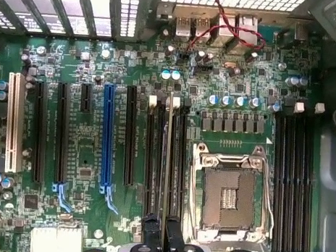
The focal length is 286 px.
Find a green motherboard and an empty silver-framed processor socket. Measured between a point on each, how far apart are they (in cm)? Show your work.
Green motherboard: pixel (80, 150), depth ~ 26.1 cm
Empty silver-framed processor socket: pixel (228, 194), depth ~ 26.7 cm
Gap across the image ~ 14.3 cm
Depth gap = 26.7 - 26.1 = 0.6 cm
Straight-line distance = sqrt(gap across the image**2 + depth gap**2) = sqrt(14.3**2 + 0.6**2) = 14.3 cm
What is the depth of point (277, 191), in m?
0.267
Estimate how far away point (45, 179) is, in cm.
25.7
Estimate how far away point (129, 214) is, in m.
0.262
